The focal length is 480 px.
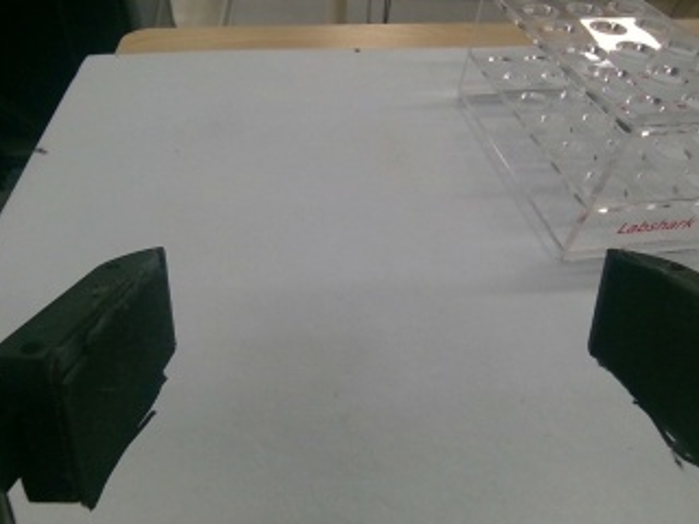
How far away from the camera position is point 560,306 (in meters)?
0.205

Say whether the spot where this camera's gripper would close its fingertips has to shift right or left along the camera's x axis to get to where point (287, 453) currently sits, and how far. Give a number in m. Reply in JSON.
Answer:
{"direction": "left", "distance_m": 0.026}

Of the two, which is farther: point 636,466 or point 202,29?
point 202,29

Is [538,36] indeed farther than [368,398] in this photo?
Yes

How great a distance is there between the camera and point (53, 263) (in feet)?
0.668

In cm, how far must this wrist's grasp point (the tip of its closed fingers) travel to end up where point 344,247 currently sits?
10.9

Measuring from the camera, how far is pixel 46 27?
3.381 ft

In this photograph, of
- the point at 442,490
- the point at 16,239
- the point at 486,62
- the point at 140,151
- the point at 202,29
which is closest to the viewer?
the point at 442,490

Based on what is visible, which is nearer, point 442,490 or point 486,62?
point 442,490

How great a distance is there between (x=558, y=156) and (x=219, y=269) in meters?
0.165

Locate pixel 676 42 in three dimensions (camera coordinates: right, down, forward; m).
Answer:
(0.153, -0.103, 0.227)

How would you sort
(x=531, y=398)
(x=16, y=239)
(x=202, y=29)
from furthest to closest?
(x=202, y=29), (x=16, y=239), (x=531, y=398)

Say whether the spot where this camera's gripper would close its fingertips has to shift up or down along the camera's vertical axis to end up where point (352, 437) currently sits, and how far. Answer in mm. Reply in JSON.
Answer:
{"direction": "down", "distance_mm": 57}

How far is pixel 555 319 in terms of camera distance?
7.87 inches

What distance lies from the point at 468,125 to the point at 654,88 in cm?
11.8

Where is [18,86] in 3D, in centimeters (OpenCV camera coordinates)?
(-78.3, -41.6, 108.4)

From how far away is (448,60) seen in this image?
1.202ft

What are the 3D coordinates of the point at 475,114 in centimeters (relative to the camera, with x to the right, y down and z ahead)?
(7.9, -9.4, 30.4)

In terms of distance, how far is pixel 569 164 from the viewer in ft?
0.718

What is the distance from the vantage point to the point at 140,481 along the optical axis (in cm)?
14.6

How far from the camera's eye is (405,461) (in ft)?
0.511

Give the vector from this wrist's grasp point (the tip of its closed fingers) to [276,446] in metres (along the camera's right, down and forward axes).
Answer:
(-0.030, 0.059, 0.044)

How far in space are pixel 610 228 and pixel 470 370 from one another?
93 mm

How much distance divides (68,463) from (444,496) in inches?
4.74

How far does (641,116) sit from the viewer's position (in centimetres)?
17.7

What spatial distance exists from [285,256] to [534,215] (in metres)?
0.128

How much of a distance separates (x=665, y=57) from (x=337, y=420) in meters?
0.212
